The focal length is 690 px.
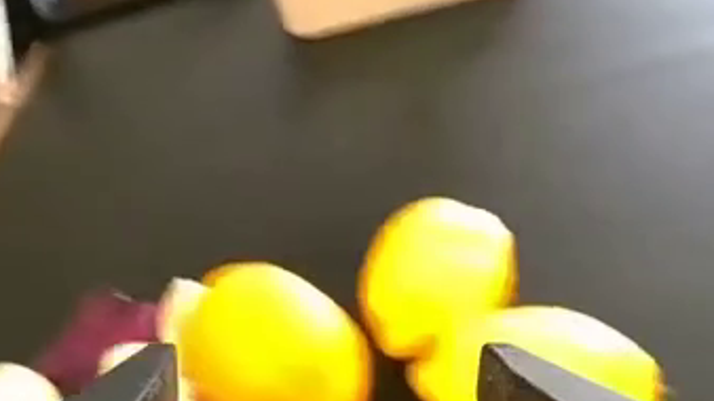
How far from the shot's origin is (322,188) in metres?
0.387

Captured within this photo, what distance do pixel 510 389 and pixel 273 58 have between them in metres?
0.472

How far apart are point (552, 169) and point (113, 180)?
27.5 cm

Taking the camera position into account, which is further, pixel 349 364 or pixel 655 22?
pixel 655 22

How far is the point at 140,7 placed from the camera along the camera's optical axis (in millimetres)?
709

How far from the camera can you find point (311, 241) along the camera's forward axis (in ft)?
1.153

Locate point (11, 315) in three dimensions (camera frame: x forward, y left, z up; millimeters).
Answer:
(359, 192, -63)

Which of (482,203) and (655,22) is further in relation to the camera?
(655,22)

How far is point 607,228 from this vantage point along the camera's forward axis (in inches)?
12.41

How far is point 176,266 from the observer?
36.0cm

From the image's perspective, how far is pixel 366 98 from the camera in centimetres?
45.5

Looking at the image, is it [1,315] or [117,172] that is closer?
[1,315]

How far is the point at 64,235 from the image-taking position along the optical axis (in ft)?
1.348

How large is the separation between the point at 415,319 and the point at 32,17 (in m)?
0.620

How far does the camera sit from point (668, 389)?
24.6 centimetres

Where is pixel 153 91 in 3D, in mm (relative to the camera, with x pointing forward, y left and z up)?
(546, 163, 86)

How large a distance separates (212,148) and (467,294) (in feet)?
0.841

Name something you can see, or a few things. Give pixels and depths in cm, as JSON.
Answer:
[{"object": "citrus fruits", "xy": [273, 357], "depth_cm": 22.4}]
